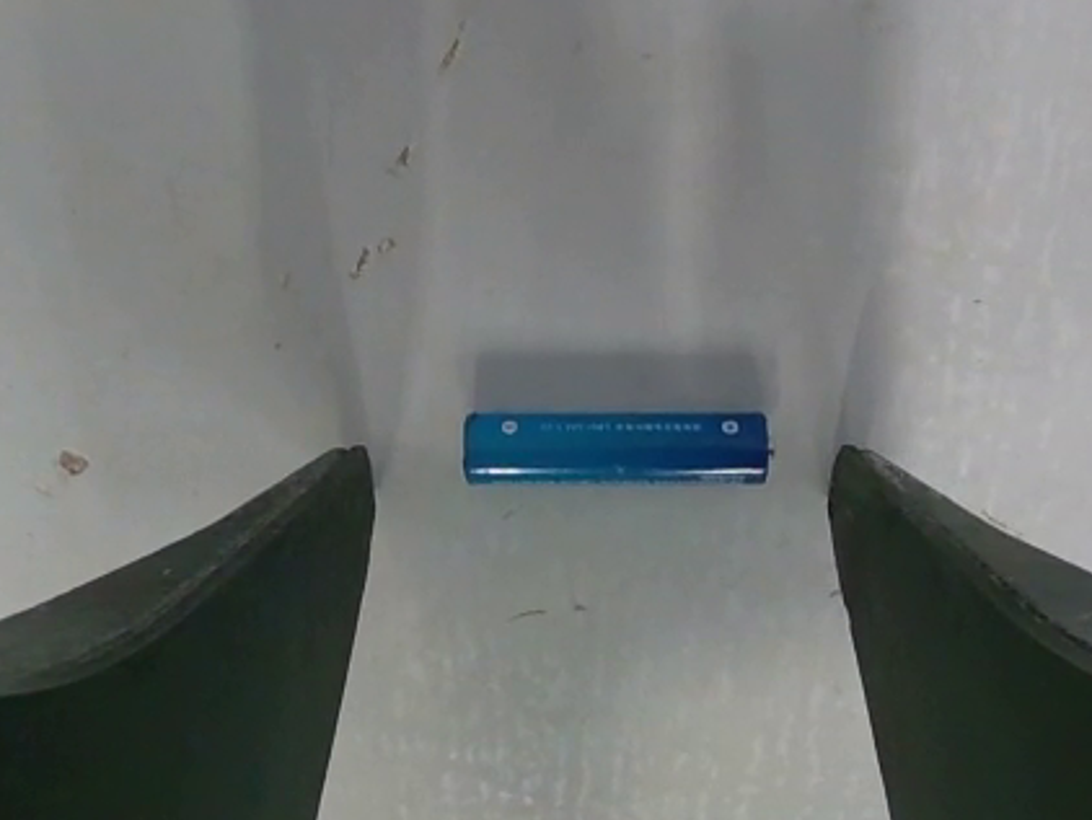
Physically, the blue battery is about 4 cm in length.
Width-wise, the blue battery comes in at 1 cm.
